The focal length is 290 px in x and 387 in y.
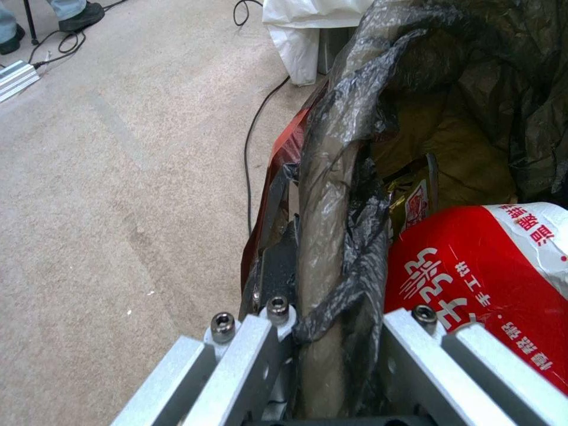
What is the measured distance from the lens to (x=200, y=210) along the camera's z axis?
1.918 feet

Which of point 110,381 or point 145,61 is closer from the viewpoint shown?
point 110,381

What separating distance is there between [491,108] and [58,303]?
615 mm

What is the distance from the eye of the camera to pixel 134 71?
3.210 ft

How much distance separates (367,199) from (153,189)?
599mm

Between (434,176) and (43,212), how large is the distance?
2.430 ft

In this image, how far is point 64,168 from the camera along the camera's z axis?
696 mm

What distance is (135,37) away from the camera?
1.154 m

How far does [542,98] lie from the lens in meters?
0.178

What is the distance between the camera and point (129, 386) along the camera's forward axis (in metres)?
0.398

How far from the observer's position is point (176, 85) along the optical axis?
35.41 inches

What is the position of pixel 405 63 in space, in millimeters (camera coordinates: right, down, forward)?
(66, -62, 155)

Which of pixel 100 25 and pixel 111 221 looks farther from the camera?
pixel 100 25

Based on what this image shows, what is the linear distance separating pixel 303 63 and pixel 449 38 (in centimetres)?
61.7

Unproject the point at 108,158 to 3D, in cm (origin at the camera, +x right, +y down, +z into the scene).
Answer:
(-42.9, -10.7, 70.8)

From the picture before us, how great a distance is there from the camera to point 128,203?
0.611 metres

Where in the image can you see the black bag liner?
(343,194)

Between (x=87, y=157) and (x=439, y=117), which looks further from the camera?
(x=87, y=157)
